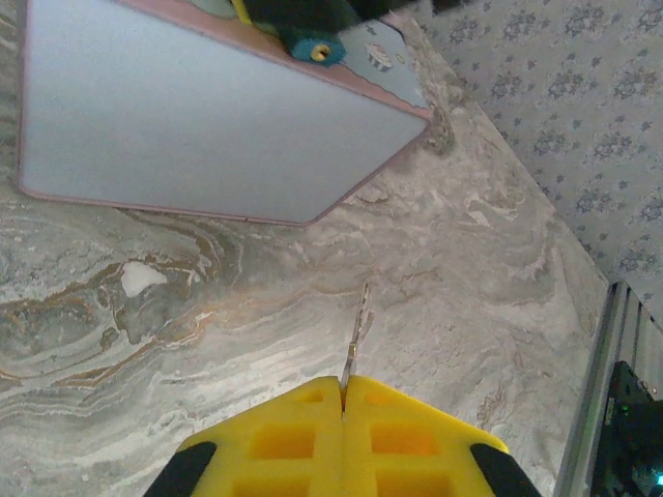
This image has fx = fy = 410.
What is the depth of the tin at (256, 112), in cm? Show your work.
Real span ≈ 16.6 cm
Edges: (21, 90), (425, 128)
Apparent span = √((425 - 21)² + (128 - 90)²) = 406 px
Distance = focal length · real span / apparent span = 410 · 16.6 / 406 = 16.8 cm
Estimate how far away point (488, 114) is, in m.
0.677
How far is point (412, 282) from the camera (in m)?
0.333
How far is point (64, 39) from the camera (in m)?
0.125
